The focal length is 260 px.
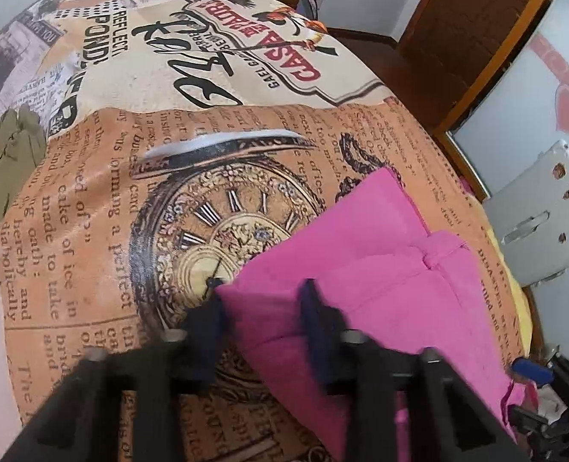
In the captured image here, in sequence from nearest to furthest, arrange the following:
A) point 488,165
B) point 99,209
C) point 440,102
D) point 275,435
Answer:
point 275,435
point 99,209
point 488,165
point 440,102

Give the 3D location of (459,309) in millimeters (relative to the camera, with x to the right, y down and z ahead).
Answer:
(102, 46, 123)

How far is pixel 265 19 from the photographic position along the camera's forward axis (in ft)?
0.95

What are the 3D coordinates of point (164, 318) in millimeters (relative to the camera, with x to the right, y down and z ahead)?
(-56, 42, 111)

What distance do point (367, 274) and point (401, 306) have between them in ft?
0.08

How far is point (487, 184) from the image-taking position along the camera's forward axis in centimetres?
101.3

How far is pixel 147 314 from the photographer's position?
0.359 ft

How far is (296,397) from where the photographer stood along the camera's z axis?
94 millimetres

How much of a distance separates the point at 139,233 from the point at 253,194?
0.236 ft

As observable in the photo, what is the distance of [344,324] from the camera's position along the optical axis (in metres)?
0.09

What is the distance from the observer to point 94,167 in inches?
4.92

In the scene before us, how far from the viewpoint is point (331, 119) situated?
0.23 m

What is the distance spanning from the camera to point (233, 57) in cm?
24.2

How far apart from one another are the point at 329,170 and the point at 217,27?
27.2 cm

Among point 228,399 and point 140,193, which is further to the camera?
point 140,193

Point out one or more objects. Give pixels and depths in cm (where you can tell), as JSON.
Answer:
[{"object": "white suitcase", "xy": [550, 211]}, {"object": "newspaper-print blanket", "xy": [92, 223], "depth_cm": 11.5}]

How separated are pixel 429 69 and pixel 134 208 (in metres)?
2.19
